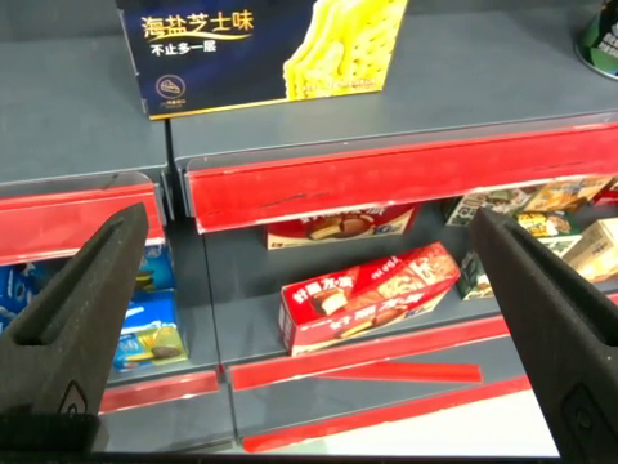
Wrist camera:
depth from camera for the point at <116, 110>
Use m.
approx. 0.281 metres

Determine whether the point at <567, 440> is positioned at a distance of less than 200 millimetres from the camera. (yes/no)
yes

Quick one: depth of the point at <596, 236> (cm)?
approx. 58.5 centimetres

